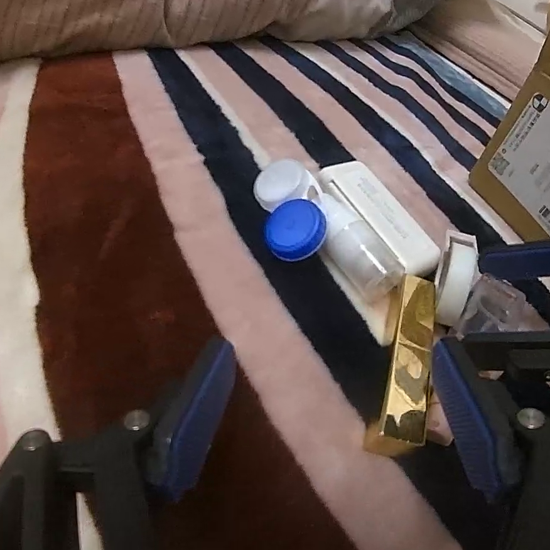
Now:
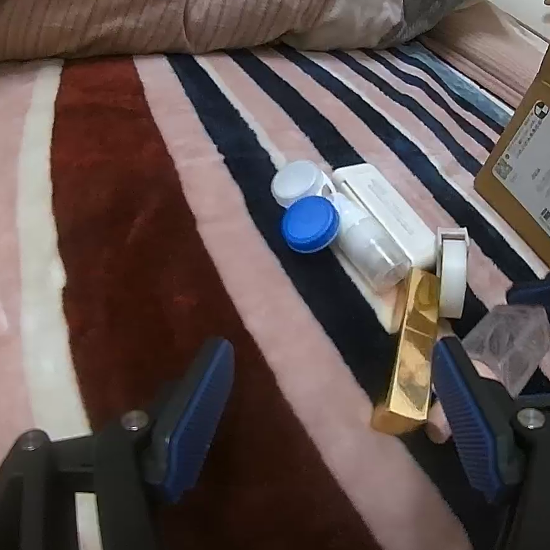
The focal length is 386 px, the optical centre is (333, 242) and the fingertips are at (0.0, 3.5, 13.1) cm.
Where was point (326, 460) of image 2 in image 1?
[316, 487]
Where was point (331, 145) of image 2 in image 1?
[318, 141]
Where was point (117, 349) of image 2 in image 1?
[89, 374]
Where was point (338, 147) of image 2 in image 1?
[324, 142]
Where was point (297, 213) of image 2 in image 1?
[282, 218]
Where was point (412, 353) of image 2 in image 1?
[407, 367]
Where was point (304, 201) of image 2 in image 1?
[289, 204]
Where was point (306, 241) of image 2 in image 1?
[291, 248]
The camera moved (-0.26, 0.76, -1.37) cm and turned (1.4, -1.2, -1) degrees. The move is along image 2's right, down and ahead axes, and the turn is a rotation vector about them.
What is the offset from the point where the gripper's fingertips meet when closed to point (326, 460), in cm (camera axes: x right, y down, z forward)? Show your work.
Match in image 1: (316, 487)
Lens distortion: too large to triangulate
Estimated depth ~ 12.7 cm
Right of the camera ~ -0.2 cm
Down from the camera ~ 8.1 cm
From the fingertips = (right, down, depth) - fingertips = (-0.2, 8.1, 12.7) - (0.0, 3.5, 13.1) = (-0.2, 4.6, -0.4) cm
Would closing now pinch that exact spot? no
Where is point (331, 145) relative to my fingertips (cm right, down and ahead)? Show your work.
Match in image 1: (318, 141)
Lens distortion: small
Corrected for the turn = (318, 141) rotated by (-1.4, 1.2, 1) degrees = (328, 151)
Shift in y = 151 - 145 = 6 px, too small to triangulate
Estimated depth ~ 28.1 cm
Right of the camera ~ -0.1 cm
Down from the camera ~ -7.3 cm
From the fingertips = (right, down, depth) - fingertips = (-0.1, -7.3, 28.1) - (0.0, 3.5, 13.1) = (-0.1, -10.8, 15.0) cm
Would closing now pinch that exact spot? no
